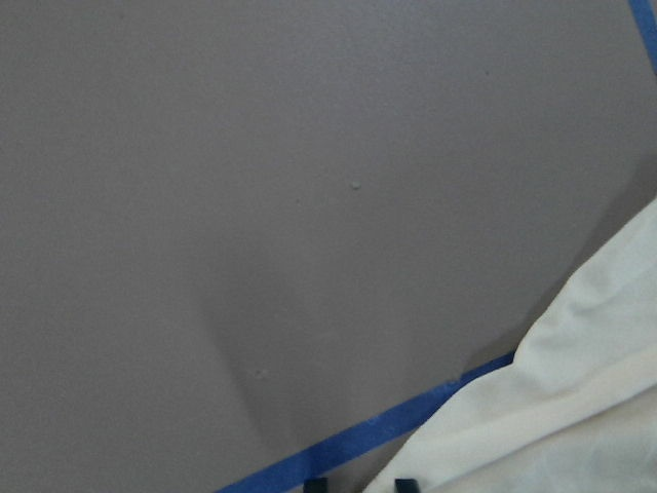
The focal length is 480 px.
Question: Distance to the surface at <532, 43> exceeds distance to the surface at <113, 64> by how much (cm)? Number only.
Answer: 3.3

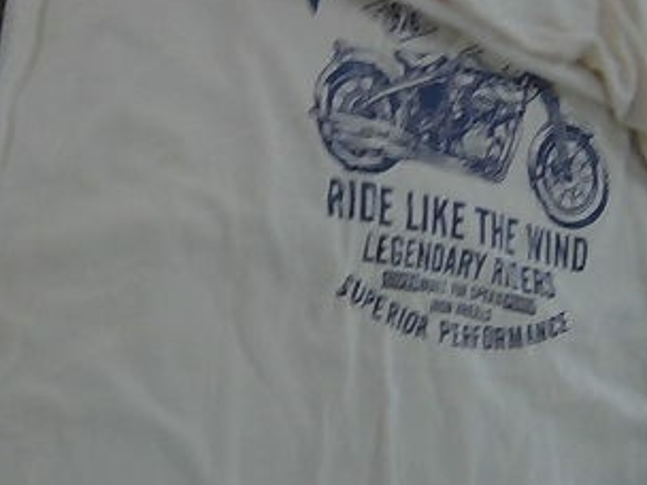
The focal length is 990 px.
Question: Distance to the surface at <614, 139> exceeds distance to the surface at <247, 296> by how much (cm)? Number only.
Answer: 12.2

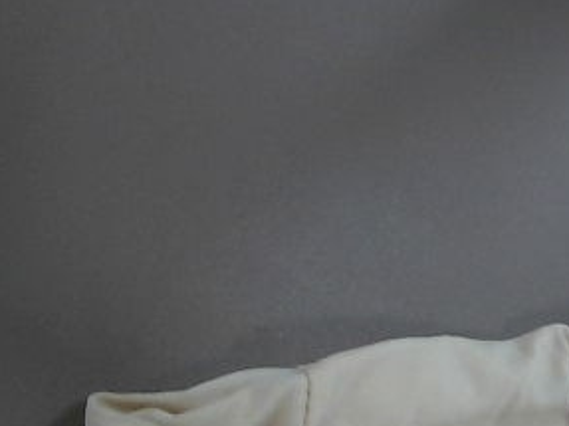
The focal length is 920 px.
Question: Distance to the surface at <286, 74> exceeds distance to the surface at <167, 421> by how much (cm)? Number only.
Answer: 6.4

